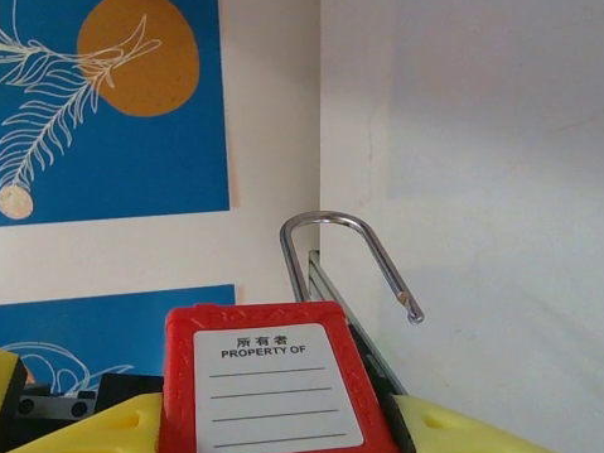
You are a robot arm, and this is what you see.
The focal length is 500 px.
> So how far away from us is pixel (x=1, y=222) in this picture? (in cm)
68
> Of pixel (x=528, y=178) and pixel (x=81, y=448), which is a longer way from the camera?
pixel (x=528, y=178)
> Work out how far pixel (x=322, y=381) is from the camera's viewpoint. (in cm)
9
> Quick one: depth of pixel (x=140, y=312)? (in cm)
77
